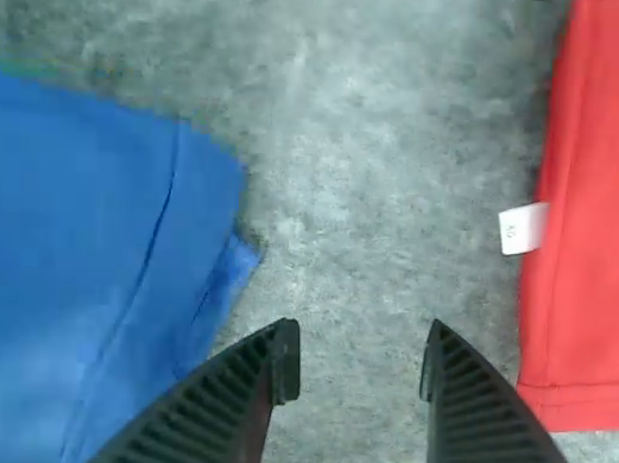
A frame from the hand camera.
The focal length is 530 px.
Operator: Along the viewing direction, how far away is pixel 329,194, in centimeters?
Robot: 19.2 centimeters
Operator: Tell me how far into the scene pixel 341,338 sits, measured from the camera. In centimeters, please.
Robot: 21.2 centimeters
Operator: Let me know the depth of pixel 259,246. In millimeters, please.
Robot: 200 millimeters
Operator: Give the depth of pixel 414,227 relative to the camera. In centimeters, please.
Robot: 19.5 centimeters
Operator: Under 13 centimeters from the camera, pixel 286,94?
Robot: No
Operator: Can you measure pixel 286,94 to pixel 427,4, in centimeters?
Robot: 5.3 centimeters
